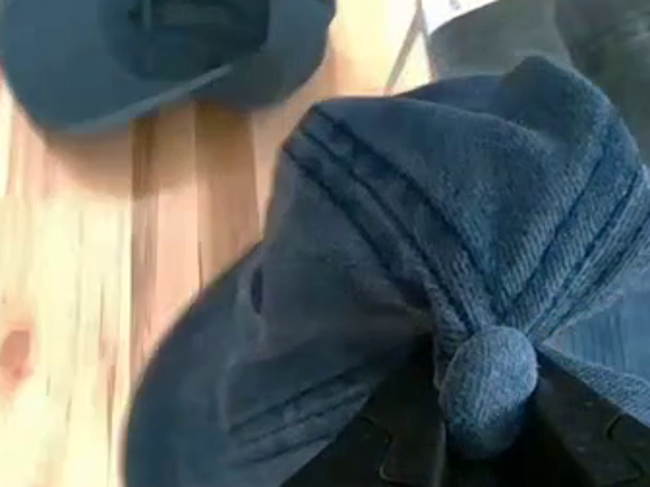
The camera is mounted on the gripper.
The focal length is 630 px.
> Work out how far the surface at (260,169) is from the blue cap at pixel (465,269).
421 millimeters.
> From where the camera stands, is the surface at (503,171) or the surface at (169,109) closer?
The surface at (503,171).
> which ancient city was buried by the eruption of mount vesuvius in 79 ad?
pompeii was buried by it, along with nearby herculaneum.
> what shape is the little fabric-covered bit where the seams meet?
rounded, like a small knob
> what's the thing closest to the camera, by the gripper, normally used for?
it's worn on the head, often to keep the sun out of your eyes.
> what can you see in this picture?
a faded blue baseball cap is up close at the black gripper, with another dark cap and some grey fabric behind it on a light wooden surface.
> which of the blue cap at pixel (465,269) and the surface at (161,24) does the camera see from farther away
The surface at (161,24).
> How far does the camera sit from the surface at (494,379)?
76 millimeters.
